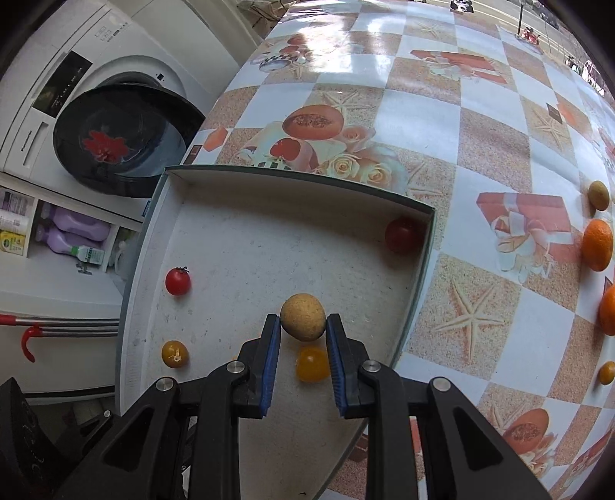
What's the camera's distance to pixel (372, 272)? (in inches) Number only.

5.3

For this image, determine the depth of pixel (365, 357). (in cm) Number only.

8.8

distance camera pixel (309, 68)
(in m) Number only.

0.182

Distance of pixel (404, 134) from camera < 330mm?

yes

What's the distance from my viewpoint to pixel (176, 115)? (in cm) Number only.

36.0

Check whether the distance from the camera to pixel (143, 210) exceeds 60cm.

yes

